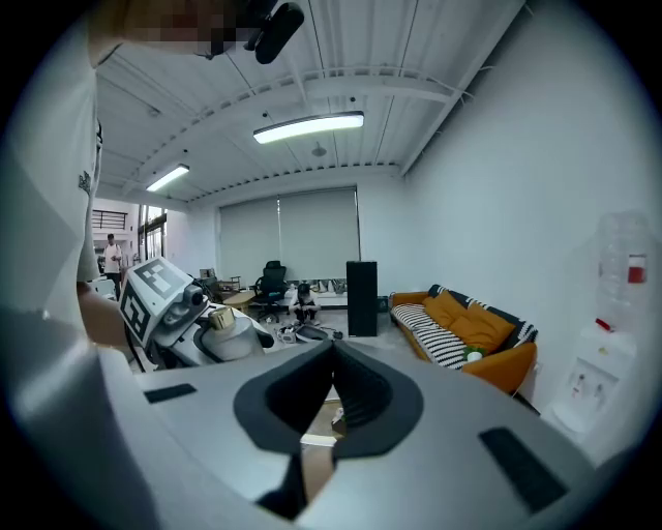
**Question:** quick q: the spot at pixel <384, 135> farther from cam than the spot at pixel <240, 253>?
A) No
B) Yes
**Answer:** A

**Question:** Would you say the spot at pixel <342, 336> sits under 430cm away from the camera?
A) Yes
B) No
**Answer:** A

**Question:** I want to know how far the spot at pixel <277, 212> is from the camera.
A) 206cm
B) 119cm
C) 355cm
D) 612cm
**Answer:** C

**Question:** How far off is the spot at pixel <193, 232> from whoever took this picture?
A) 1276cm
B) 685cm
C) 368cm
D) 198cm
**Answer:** C

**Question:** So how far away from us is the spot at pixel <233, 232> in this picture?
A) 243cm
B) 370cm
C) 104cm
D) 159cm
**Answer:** B

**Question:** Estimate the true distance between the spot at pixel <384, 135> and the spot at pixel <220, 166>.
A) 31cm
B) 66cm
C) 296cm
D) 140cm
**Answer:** C

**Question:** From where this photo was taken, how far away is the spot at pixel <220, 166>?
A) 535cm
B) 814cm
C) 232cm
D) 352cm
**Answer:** C

